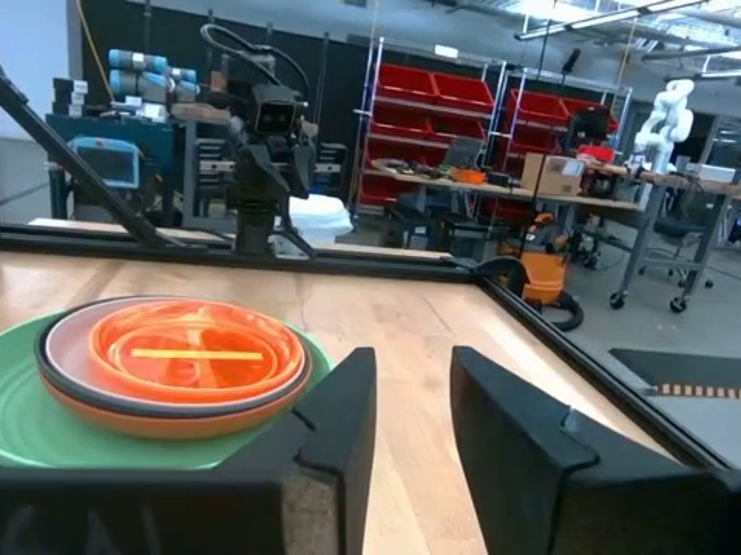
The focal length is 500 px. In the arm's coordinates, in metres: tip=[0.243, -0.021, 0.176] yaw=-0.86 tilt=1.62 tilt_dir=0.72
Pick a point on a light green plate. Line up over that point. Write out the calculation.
Light green plate: at (14, 423)
Spot straight below the gripper: below the image
Error right in the image ≈ -0.212 m
Error up in the image ≈ 0.172 m
Image right, in the arm's axes = (cos(yaw), sin(yaw)) = (cos(-0.86), sin(-0.86)) = (0.652, -0.758)
Image up, in the arm's axes = (-sin(yaw), cos(yaw)) = (0.758, 0.652)
Move = error right * image right + error up * image up = -0.212 * (0.652, -0.758) + 0.172 * (0.758, 0.652) = (-0.008, 0.273) m
New position = tip + move = (0.243, -0.021) + (-0.008, 0.273) = (0.235, 0.252) m
Length of the move = sqrt((-0.008)^2 + 0.273^2) = 0.273 m
Already lined up (within 0.02 m)? 0.273 >= 0.02, so no
